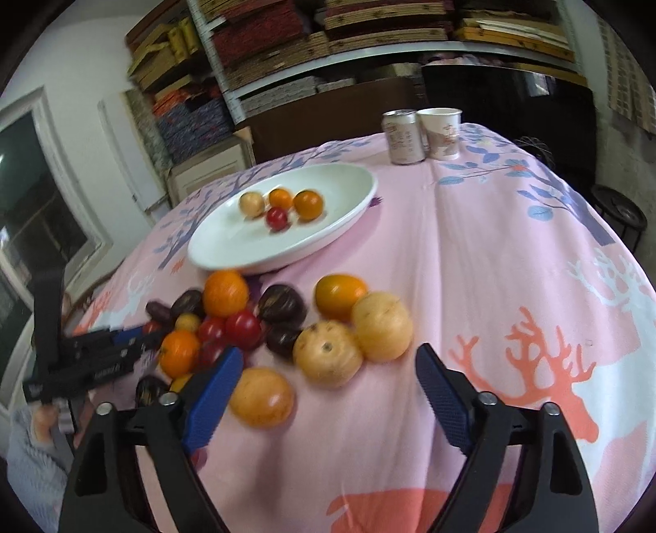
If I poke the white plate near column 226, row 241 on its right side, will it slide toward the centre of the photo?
no
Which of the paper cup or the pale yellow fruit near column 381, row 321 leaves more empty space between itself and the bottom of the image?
the paper cup
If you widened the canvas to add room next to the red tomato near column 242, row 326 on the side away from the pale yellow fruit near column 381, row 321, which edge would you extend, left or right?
left
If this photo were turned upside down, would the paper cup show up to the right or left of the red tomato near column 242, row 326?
left
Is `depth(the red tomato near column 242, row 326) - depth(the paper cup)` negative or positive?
negative
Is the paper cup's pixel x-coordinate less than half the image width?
no
